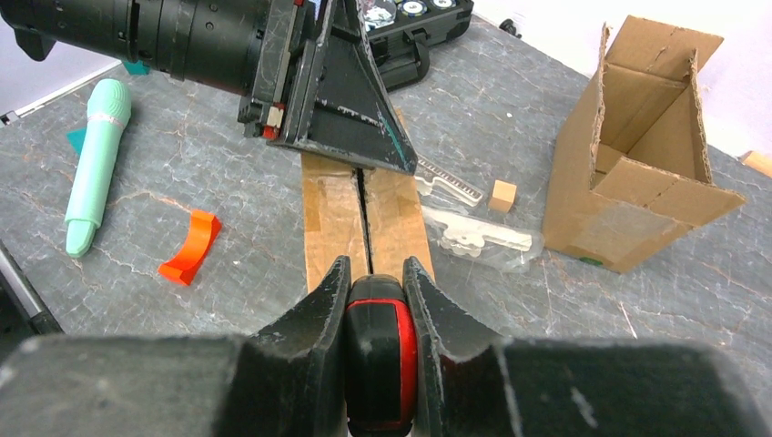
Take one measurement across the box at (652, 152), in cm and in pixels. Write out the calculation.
Real size ≈ 23.6 cm
Endpoints: (633, 267), (675, 26)
Size in pixels = √((675 − 633)² + (267 − 26)²) = 245 px
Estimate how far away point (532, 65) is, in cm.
59.1
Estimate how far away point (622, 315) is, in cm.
40.7
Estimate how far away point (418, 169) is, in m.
0.47
